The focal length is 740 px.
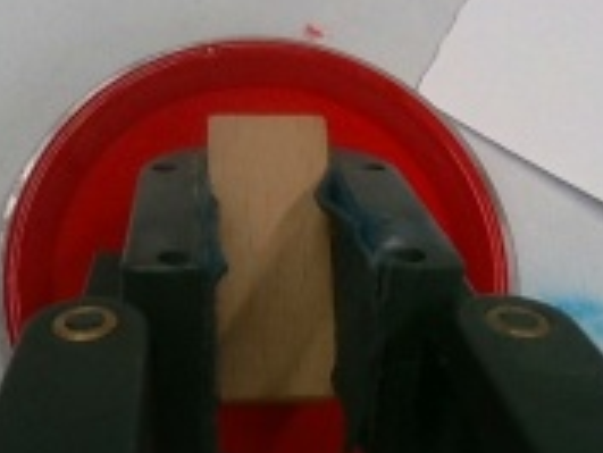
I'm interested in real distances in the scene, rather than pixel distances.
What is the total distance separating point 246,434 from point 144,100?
2.16 inches

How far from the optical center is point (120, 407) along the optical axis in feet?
0.207

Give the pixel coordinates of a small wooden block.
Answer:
(274, 253)

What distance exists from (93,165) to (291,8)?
0.167 feet

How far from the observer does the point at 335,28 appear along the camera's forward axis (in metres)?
0.141

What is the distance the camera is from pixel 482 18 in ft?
0.474

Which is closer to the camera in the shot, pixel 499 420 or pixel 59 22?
pixel 499 420

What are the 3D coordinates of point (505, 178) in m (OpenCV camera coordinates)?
(0.036, -0.008, 0.136)

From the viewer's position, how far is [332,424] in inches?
4.07

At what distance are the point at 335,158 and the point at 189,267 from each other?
0.035 meters

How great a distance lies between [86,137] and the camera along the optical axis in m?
0.115

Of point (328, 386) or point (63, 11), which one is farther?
point (63, 11)

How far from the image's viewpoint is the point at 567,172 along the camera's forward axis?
0.449 feet

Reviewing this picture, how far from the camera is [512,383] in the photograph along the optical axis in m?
0.070

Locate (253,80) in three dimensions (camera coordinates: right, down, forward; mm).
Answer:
(-8, -24, 123)

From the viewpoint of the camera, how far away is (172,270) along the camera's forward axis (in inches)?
3.12

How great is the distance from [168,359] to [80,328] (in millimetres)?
11
